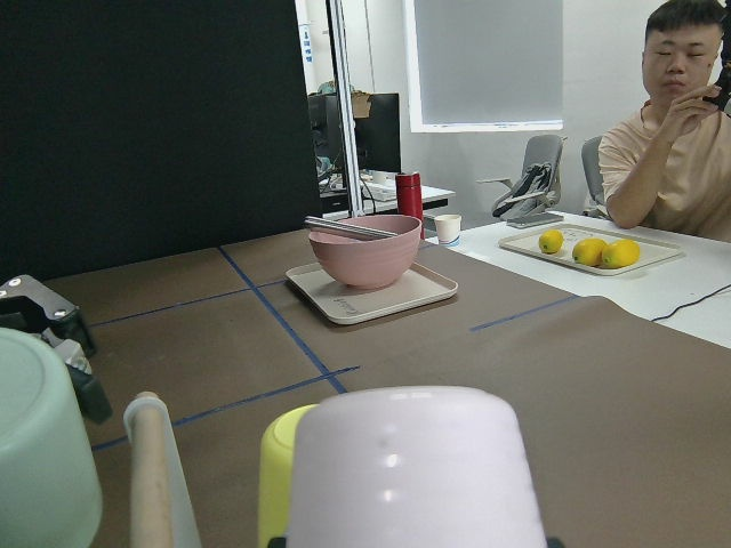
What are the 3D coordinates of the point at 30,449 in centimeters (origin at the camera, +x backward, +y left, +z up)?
(-18.7, 12.0, -6.3)

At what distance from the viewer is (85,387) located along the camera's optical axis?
235 millimetres

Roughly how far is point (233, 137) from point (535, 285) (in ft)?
2.787

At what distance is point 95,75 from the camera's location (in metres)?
1.166

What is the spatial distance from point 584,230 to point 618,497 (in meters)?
1.212

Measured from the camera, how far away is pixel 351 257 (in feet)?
2.755

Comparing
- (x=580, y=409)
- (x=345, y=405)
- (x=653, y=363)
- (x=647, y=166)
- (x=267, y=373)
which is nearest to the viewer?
(x=345, y=405)

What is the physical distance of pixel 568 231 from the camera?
1502 millimetres

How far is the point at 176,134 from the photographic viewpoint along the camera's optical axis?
1263 mm

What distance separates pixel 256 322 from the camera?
822 mm

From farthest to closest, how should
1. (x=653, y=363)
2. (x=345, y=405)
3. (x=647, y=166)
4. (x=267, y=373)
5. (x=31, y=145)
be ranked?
1. (x=647, y=166)
2. (x=31, y=145)
3. (x=267, y=373)
4. (x=653, y=363)
5. (x=345, y=405)

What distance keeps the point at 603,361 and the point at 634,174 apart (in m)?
1.004

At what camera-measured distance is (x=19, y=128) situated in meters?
1.128

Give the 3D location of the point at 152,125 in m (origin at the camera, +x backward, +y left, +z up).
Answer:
(-1.237, 0.502, 0.345)

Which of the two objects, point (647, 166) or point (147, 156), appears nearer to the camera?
point (147, 156)

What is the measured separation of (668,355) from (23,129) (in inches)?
50.00

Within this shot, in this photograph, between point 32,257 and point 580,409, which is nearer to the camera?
point 580,409

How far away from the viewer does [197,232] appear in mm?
1331

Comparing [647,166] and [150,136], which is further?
[647,166]

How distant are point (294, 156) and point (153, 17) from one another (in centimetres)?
44.9

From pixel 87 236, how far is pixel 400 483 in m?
1.307

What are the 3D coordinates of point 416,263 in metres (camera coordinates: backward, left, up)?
(-0.977, -0.091, 0.017)

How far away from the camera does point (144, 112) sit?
1.224 metres
